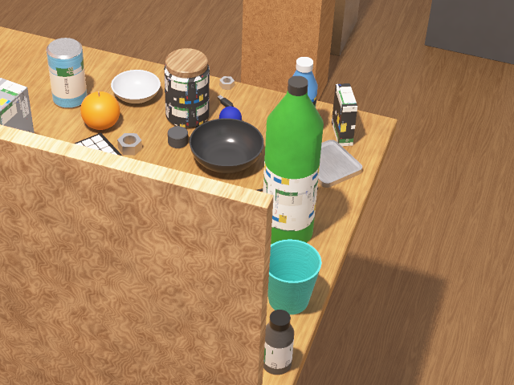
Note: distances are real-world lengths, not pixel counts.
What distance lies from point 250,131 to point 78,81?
0.340m

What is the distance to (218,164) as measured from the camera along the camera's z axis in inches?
72.79

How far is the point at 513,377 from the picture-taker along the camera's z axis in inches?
98.18

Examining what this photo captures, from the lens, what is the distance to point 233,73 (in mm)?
3374

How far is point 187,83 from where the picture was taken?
1850mm

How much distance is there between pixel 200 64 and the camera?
1856mm

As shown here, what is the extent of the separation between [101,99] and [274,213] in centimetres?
43.2

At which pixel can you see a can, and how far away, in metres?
(67, 72), 1.898 metres

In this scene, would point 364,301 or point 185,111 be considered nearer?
point 185,111

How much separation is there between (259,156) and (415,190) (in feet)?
3.928

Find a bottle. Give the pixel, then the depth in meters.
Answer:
(279, 343), 1.463 meters

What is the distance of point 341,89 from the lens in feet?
6.158

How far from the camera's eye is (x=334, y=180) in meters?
1.816

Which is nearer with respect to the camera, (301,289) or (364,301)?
(301,289)

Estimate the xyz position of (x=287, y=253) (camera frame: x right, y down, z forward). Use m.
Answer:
(0.048, 0.095, 1.605)

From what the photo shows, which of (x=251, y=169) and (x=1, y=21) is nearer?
(x=251, y=169)

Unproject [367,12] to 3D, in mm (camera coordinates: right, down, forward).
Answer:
(396, -646, 3672)

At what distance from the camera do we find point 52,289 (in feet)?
3.847

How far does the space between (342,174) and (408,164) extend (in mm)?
1260
